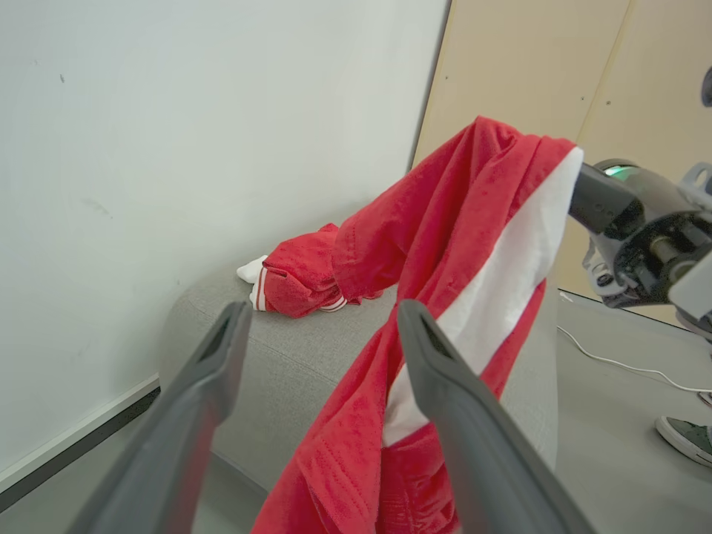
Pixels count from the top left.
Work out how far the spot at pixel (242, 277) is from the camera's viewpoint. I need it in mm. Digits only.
542

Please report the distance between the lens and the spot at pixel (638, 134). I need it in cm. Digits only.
130.4

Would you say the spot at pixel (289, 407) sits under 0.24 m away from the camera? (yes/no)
no

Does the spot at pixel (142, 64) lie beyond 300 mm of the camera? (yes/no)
yes

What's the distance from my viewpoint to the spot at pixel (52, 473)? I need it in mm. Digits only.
519

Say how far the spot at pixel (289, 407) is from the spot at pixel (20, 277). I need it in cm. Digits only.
38.5

